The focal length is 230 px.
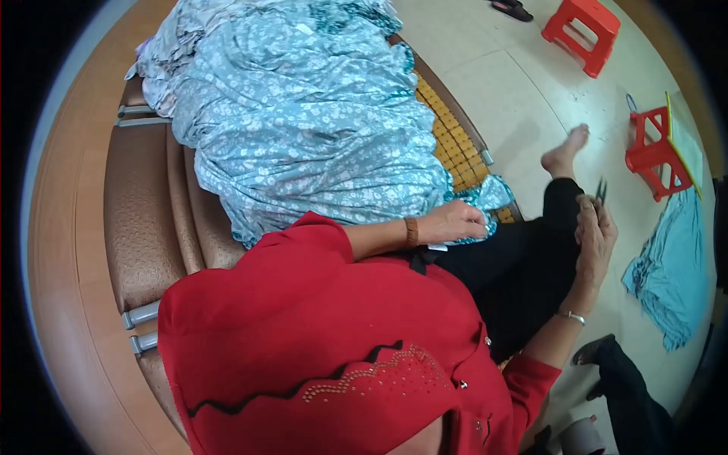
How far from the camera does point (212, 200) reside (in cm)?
46.3

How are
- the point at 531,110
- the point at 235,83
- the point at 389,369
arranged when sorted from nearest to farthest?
the point at 389,369
the point at 235,83
the point at 531,110

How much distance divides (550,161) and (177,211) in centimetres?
91.6

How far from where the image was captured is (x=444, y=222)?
30.8 centimetres

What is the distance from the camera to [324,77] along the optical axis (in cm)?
27.9

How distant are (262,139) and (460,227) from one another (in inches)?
12.07

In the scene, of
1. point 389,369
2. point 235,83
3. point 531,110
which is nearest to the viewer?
point 389,369

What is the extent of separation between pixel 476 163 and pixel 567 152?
0.933ft

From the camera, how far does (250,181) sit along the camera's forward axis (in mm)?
298

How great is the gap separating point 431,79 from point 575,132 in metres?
0.414

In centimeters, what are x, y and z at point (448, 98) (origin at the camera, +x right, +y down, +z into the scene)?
(16.7, -31.9, 46.2)

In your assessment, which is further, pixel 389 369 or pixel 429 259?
pixel 429 259

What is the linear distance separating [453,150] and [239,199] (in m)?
0.427

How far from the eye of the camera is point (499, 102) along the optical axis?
0.694m

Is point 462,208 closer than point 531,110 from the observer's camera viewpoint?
Yes

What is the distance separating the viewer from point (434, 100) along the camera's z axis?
46.1 centimetres

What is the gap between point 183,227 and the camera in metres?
0.379

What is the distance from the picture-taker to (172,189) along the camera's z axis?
0.374 m

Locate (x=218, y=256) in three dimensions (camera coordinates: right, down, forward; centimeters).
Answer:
(-34.4, 4.7, 41.9)

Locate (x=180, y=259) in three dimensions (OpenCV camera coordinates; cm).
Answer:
(-41.1, 5.1, 35.5)

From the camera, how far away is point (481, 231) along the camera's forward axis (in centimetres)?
32.5

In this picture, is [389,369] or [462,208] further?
[462,208]

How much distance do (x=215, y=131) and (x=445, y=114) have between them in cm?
45.6
